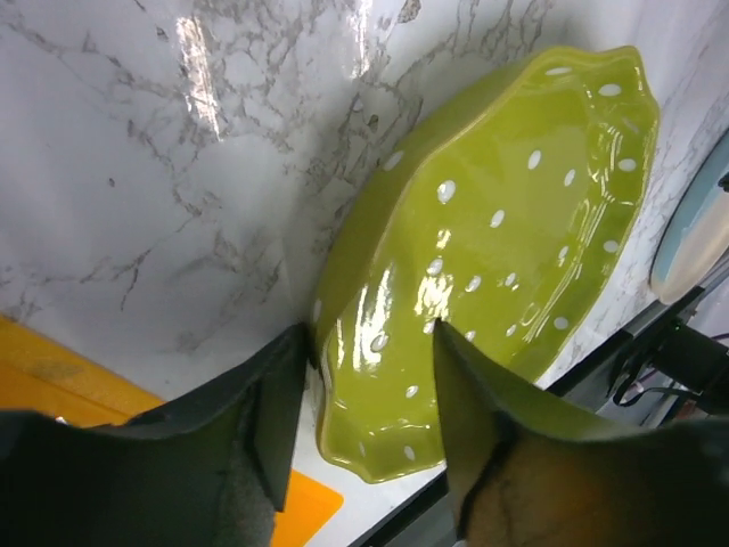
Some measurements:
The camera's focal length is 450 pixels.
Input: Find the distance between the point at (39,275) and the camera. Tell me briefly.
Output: Somewhere near 0.093m.
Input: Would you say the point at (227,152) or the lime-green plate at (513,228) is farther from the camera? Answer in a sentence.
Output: It would be the lime-green plate at (513,228).
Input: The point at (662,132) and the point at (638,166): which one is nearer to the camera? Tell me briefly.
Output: The point at (638,166), I think.
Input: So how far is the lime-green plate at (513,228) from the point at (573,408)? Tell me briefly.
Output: Just about 0.121m.
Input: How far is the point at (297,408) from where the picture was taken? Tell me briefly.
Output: Somewhere near 0.132m.
